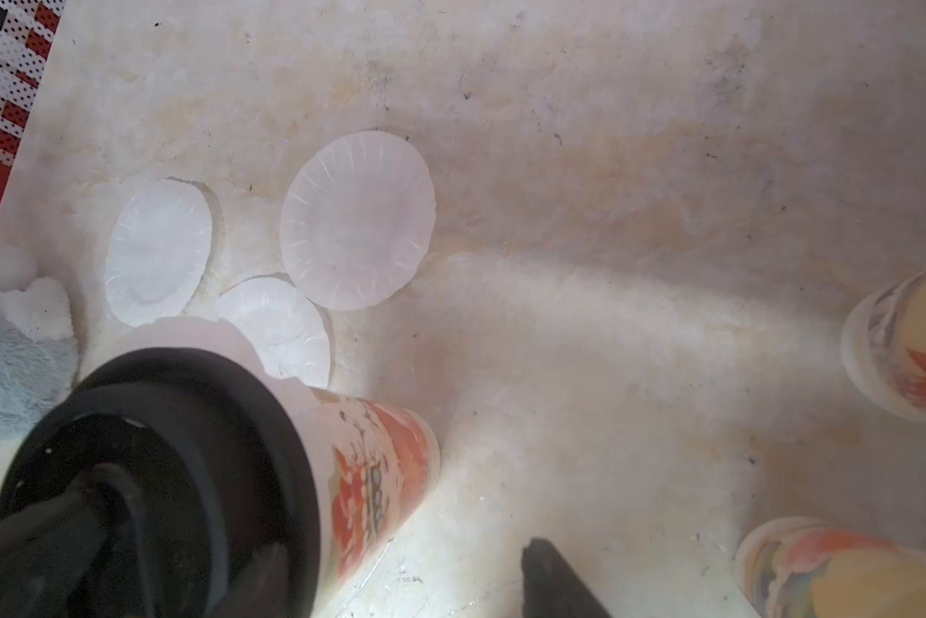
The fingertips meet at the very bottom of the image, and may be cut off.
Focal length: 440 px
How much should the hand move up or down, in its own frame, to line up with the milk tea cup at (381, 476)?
You'd move 27mm down.
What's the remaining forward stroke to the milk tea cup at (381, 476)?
Something like 58mm.
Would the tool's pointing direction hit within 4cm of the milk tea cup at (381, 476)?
Yes
